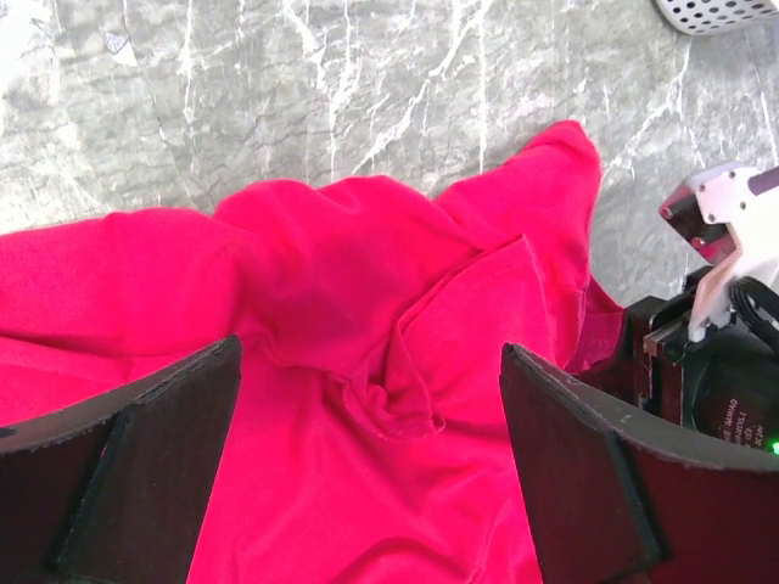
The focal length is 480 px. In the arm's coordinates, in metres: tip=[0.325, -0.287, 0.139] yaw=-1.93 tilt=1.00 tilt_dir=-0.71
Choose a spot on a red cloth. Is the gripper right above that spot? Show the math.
Red cloth: pixel (371, 297)
Where the gripper would land: (281, 334)
Offset right in the image ~ 0.048 m
Offset up in the image ~ 0.020 m
Image right, in the arm's axes = (cos(yaw), sin(yaw)) = (cos(-1.93), sin(-1.93)) = (-0.352, -0.936)
Image up, in the arm's axes = (-sin(yaw), cos(yaw)) = (0.936, -0.352)
Move = offset right * image right + offset up * image up = 0.048 * (-0.352, -0.936) + 0.020 * (0.936, -0.352) = (0.002, -0.052) m
Target = tip + move = (0.325, -0.287) + (0.002, -0.052) = (0.327, -0.339) m
Length of the move = sqrt(0.002**2 + (-0.052)**2) = 0.052 m
Lined up (within 0.02 m)? 0.052 >= 0.02, so no
